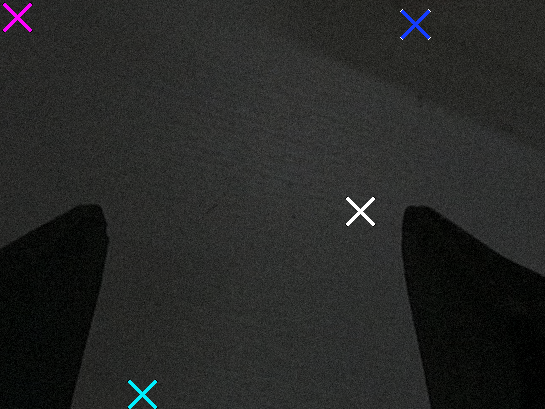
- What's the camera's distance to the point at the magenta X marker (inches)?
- 7.7 inches
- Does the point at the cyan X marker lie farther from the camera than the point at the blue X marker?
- No
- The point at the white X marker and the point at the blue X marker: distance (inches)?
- 3.0 inches
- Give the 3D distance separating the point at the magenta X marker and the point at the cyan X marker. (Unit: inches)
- 4.7 inches
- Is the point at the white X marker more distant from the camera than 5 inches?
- Yes
